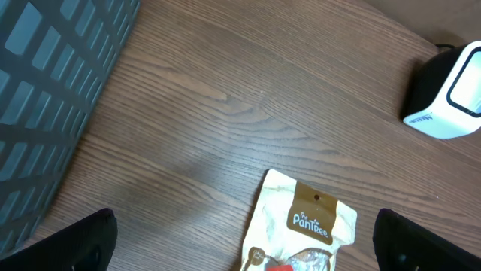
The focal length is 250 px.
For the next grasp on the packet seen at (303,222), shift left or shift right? Right.
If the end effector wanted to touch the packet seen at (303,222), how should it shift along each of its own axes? Right by 8.1 cm, down by 16.8 cm, forward by 16.5 cm.
